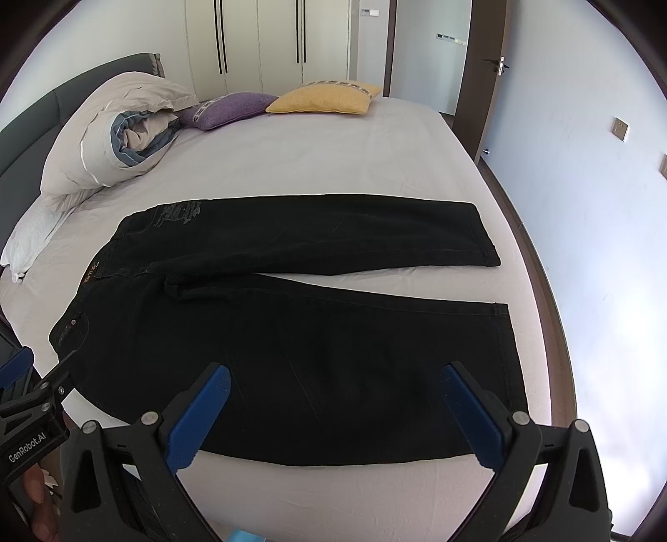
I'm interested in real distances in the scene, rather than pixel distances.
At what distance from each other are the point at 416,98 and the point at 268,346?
3914 mm

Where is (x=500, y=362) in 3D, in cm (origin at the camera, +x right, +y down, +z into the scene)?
(21.4, 9.1, 26.9)

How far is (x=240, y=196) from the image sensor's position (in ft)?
1.62

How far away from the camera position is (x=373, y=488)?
0.20 metres

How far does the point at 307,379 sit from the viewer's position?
0.858 feet

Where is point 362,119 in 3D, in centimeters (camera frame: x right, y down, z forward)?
(11.4, -67.1, 83.5)

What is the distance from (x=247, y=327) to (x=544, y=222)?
6.795 ft

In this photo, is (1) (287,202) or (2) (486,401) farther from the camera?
(1) (287,202)

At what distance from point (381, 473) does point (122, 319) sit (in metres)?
0.40

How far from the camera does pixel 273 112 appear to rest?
91.8 centimetres

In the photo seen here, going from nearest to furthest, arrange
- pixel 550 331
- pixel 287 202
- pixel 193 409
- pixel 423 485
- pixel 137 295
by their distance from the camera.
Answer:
pixel 193 409, pixel 423 485, pixel 137 295, pixel 287 202, pixel 550 331

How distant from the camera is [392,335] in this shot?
0.29 m

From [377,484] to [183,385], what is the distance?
242mm

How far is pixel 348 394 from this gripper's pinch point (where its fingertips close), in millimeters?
142

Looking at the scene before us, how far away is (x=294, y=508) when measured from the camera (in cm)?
18.3

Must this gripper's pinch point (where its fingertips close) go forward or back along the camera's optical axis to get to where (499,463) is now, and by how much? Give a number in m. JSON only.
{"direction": "back", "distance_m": 0.074}

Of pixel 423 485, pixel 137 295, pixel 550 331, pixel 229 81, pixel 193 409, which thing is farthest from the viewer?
pixel 229 81

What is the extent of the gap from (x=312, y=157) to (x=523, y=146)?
6.884 feet

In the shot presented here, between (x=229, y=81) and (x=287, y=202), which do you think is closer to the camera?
(x=287, y=202)

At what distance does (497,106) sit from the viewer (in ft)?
5.61

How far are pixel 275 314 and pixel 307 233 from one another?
15.6 cm

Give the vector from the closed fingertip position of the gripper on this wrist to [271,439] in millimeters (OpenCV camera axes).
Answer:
(-65, 114, 94)

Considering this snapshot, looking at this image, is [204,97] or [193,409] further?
[204,97]

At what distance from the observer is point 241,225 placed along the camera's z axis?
16.36 inches

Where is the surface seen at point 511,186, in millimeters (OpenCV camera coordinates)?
(1637, -960, 1803)

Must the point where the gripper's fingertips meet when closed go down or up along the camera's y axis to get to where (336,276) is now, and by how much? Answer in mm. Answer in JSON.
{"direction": "up", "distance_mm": 57}

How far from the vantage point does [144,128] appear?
2.144ft
